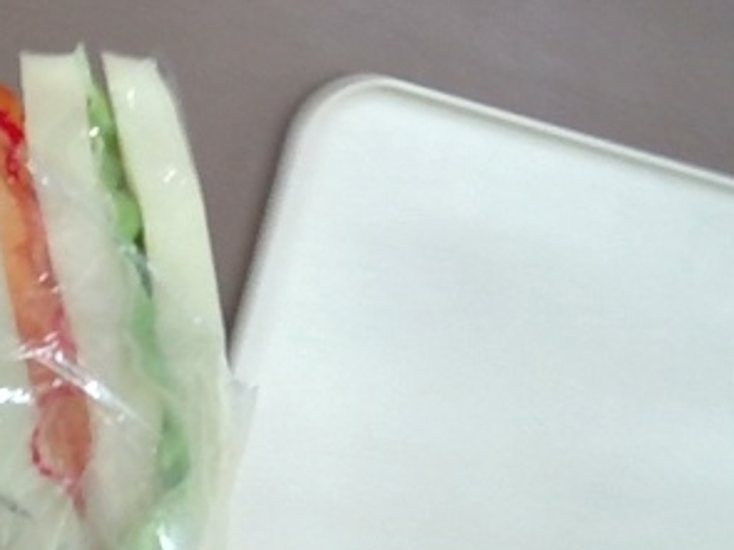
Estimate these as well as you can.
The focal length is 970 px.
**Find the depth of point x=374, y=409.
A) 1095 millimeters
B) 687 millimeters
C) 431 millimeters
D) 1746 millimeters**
C

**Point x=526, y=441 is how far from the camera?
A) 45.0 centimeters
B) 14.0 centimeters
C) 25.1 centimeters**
A

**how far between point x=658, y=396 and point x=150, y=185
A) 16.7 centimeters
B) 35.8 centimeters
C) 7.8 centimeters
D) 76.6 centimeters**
B

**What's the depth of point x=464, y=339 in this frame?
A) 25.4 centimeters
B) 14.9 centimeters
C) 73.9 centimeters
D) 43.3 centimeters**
D

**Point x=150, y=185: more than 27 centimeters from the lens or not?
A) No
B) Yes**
A

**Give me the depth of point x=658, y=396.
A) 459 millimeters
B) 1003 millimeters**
A

